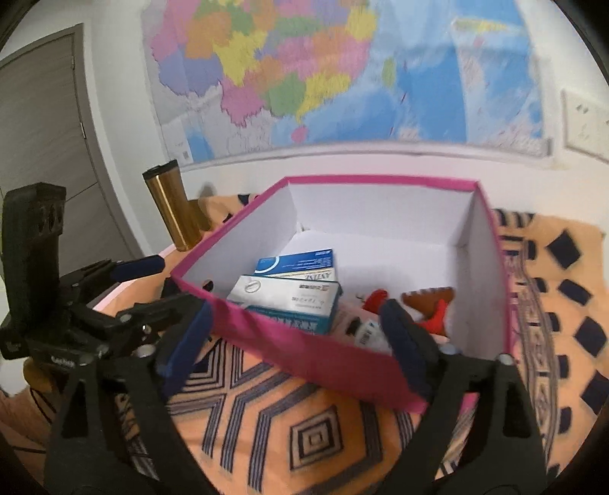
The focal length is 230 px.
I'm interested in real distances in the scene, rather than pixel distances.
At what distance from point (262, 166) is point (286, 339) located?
38.4cm

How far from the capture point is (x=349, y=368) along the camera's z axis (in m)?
0.13

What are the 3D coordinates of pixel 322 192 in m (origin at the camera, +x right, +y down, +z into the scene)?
(0.040, -0.072, 0.350)

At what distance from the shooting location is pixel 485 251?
17.6 cm

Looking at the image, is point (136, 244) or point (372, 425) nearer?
point (372, 425)

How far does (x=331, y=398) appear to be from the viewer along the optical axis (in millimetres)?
175

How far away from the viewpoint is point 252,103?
1.248ft

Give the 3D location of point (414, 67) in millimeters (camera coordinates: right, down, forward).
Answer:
(158, -229, 219)

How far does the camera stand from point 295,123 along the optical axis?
0.36m

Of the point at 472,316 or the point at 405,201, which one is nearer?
the point at 472,316

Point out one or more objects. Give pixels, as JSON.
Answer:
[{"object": "door", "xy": [41, 126]}]

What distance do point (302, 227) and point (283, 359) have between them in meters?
0.26

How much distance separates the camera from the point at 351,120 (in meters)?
0.31

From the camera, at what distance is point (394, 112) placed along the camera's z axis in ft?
0.89

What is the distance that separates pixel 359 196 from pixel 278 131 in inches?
7.66

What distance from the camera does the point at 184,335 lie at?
0.08m

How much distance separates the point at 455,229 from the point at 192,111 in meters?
0.59

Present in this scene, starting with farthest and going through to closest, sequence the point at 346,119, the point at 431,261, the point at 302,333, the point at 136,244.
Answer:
the point at 136,244, the point at 346,119, the point at 431,261, the point at 302,333
